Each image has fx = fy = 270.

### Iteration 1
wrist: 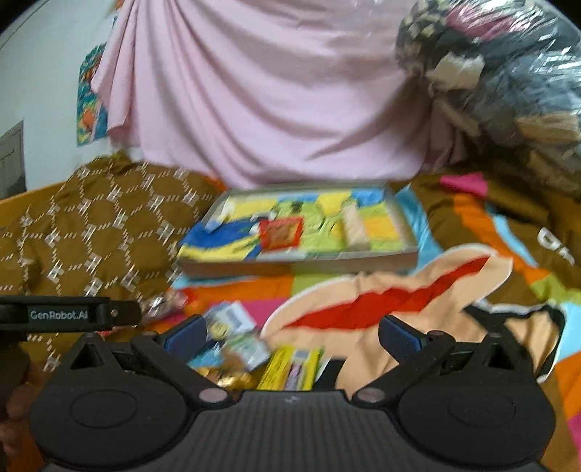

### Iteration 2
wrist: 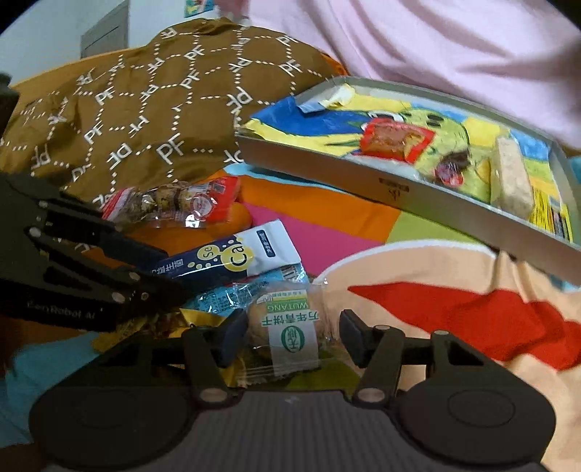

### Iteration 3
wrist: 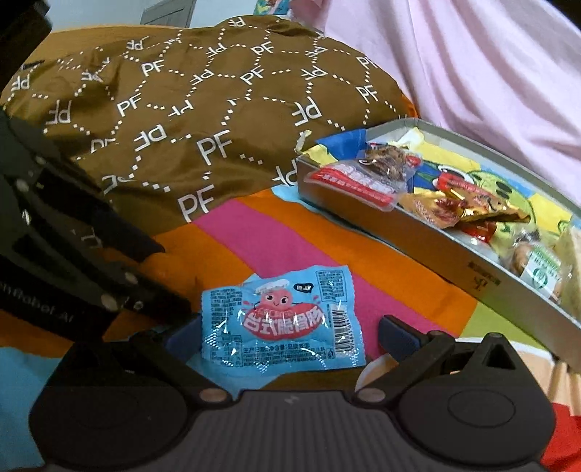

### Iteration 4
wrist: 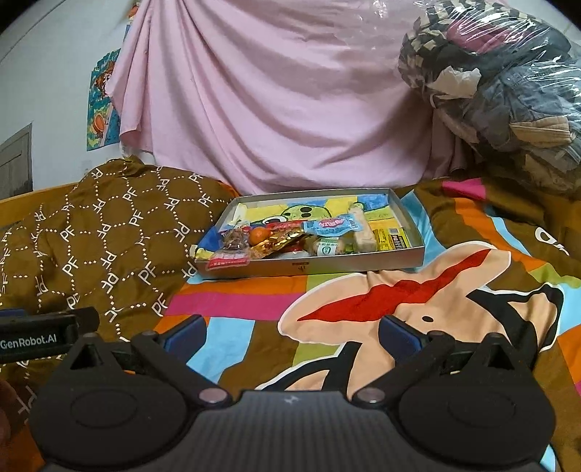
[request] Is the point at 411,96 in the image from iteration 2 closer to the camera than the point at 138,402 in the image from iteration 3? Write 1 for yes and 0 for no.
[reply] 0
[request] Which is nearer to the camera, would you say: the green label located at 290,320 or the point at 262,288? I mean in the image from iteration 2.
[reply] green label located at 290,320
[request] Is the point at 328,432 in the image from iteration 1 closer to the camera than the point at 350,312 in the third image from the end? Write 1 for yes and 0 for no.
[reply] 1
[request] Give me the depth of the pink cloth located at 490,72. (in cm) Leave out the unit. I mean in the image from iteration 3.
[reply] 27.1
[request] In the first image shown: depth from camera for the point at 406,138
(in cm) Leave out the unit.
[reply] 57.1
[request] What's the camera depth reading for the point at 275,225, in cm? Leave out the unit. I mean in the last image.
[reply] 51.2
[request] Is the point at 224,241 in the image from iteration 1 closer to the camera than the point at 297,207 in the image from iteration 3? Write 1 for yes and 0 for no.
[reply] 0
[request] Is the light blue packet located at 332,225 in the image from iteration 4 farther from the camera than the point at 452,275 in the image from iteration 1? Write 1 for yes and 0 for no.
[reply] 1
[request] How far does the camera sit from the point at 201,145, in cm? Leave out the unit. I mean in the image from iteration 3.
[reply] 22.2
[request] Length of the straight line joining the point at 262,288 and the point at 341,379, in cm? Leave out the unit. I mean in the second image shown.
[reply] 7.4
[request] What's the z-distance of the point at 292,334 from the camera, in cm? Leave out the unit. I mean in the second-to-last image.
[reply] 13.8
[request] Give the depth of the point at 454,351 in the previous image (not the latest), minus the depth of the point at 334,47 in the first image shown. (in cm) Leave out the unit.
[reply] -43.4
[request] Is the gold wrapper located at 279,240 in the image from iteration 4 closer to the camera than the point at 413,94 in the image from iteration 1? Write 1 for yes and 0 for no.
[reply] 1
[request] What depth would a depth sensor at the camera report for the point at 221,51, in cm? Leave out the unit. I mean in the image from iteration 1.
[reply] 51.7
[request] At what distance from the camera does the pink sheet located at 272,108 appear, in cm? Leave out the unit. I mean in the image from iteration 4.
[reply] 60.0
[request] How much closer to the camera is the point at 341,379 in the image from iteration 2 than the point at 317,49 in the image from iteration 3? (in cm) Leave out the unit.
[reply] 15.9
